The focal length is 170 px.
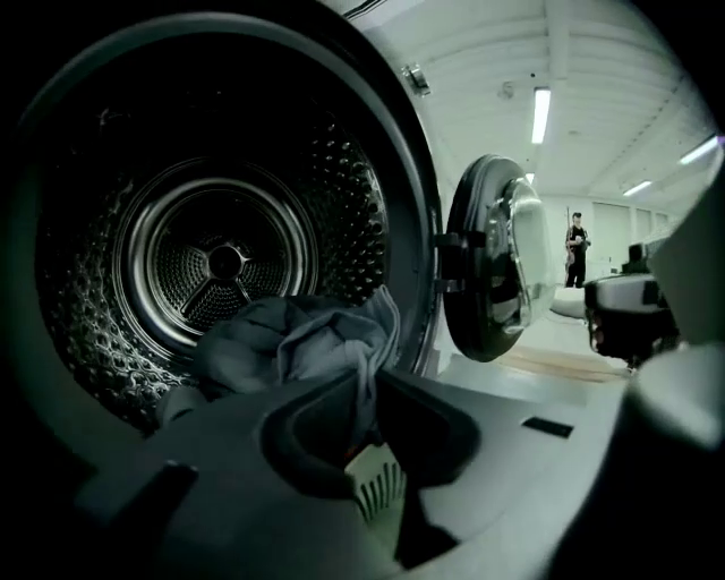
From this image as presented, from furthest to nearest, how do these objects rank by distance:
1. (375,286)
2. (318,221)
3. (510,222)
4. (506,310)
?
(318,221)
(375,286)
(506,310)
(510,222)

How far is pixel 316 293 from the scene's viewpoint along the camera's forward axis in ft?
1.908

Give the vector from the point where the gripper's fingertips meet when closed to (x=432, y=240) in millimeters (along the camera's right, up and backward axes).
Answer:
(91, 122, -121)

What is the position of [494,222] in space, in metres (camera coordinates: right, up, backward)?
(0.203, 0.102, -0.216)

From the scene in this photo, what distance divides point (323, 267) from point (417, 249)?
0.399 m

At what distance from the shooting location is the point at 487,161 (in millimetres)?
219

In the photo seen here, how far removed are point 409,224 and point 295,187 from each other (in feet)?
1.419

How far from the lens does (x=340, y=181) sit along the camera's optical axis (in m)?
0.371

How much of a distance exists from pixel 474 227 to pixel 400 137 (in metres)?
0.155

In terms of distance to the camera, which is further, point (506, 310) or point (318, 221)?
point (318, 221)

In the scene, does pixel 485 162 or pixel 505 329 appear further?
pixel 505 329

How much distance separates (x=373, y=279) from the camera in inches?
17.05

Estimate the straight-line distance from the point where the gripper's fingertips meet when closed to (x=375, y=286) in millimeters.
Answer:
324

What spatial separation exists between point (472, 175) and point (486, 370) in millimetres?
926

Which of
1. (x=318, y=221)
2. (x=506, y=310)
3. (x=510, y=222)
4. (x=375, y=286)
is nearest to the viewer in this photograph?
(x=510, y=222)

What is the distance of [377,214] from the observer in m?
0.372

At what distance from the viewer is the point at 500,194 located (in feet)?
0.711

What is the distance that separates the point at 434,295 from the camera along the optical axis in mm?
253

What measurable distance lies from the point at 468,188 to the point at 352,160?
23.3 cm

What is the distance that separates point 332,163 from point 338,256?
0.858 feet

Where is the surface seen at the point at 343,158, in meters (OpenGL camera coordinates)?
(-0.042, 0.280, -0.313)

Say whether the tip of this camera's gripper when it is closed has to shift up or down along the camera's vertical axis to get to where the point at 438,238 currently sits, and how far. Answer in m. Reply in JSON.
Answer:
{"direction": "up", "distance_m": 0.126}

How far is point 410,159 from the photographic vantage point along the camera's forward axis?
0.567 ft

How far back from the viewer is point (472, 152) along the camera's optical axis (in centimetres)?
247.1

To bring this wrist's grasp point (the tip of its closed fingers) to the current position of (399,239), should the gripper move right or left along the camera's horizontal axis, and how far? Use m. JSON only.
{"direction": "right", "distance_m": 0.046}

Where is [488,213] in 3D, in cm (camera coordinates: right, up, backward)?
(19.0, 11.4, -21.3)
